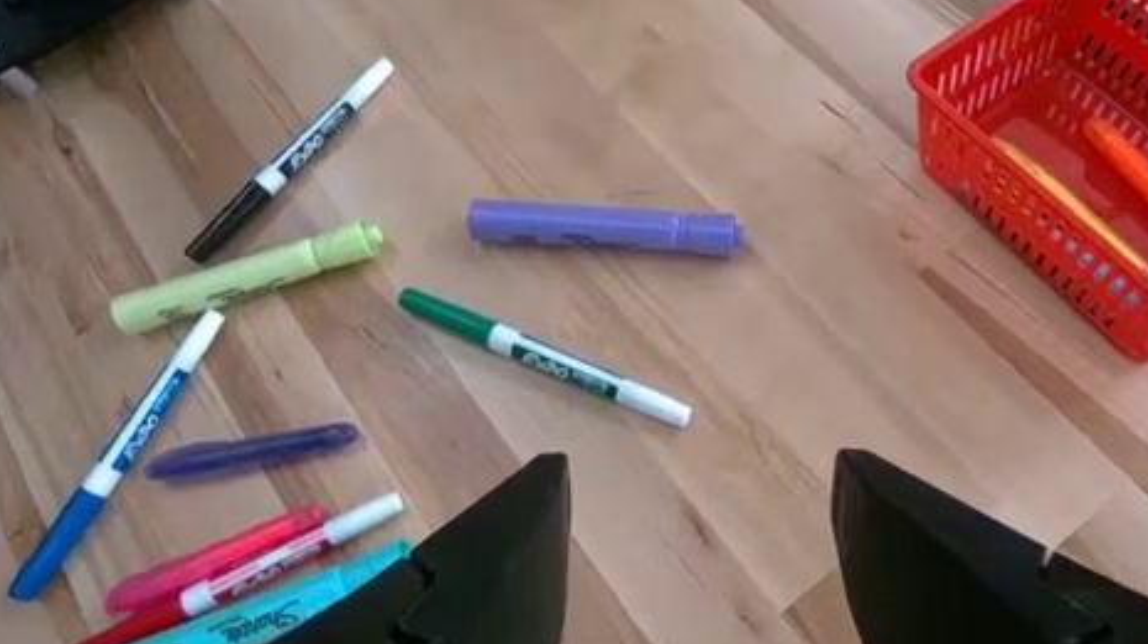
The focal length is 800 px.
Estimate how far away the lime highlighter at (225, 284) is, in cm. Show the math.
Real size: about 12.6 cm
Edges: (114, 320), (384, 234)
Size in the image = sqrt((384 - 114)^2 + (320 - 234)^2) = 283 px
Distance = focal length * real size / size in the image = 800 * 12.6 / 283 = 35.6 cm
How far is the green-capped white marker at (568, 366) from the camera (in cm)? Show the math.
Real size: about 13.9 cm
Edges: (397, 297), (690, 416)
Size in the image = sqrt((690 - 397)^2 + (416 - 297)^2) = 316 px
Distance = focal length * real size / size in the image = 800 * 13.9 / 316 = 35.2 cm
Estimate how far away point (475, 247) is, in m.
0.367
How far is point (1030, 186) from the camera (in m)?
0.293
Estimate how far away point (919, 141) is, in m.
0.344
